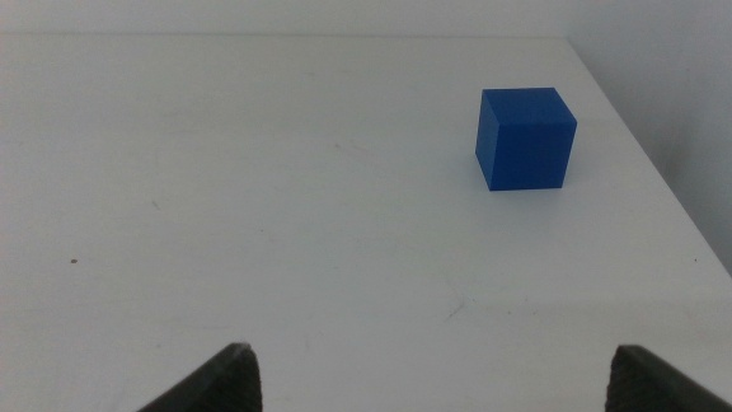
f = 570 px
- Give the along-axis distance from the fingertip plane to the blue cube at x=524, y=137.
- 26 cm ahead.
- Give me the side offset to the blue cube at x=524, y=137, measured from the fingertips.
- 7 cm right, more or less.
